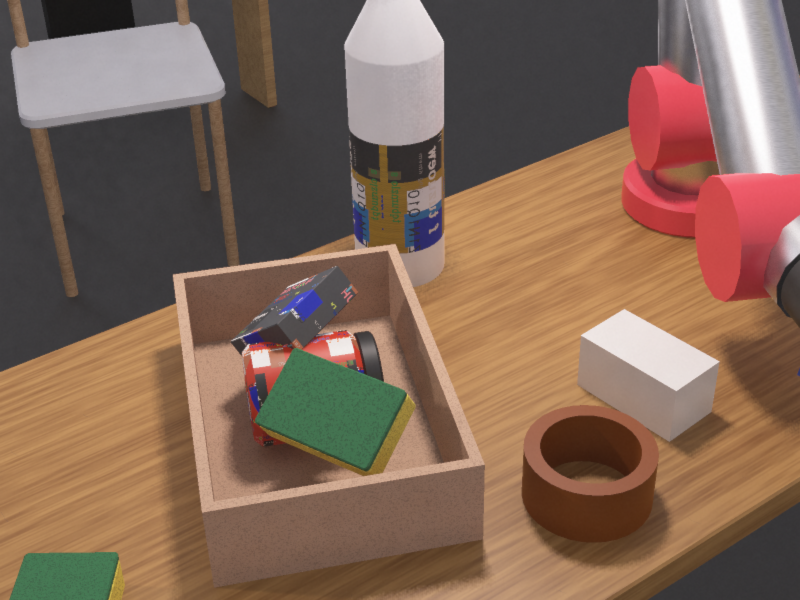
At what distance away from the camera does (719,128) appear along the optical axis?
1.044 meters

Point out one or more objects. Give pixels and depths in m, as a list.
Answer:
- sponge [336, 413]: 0.899 m
- box [299, 311]: 0.972 m

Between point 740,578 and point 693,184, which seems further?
point 740,578

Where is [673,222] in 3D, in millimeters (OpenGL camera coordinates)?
(276, 78, -1239)

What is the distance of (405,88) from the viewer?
1066 mm

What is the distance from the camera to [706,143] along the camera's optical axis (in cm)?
120.0

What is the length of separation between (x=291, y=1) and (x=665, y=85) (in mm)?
3280

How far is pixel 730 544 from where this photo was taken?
93.9 cm

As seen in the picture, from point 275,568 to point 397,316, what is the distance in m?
0.296

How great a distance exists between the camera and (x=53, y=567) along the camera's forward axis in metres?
0.855

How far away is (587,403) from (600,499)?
166 mm

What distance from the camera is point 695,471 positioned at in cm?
96.8

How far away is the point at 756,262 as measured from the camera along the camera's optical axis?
0.968 metres

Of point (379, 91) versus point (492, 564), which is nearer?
point (492, 564)

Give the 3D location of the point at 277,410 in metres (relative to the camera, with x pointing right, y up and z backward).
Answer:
(-0.091, -0.082, -0.913)

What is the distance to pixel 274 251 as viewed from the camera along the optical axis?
9.765ft

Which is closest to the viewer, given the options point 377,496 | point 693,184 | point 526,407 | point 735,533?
point 377,496

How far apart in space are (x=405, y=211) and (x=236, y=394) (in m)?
0.233
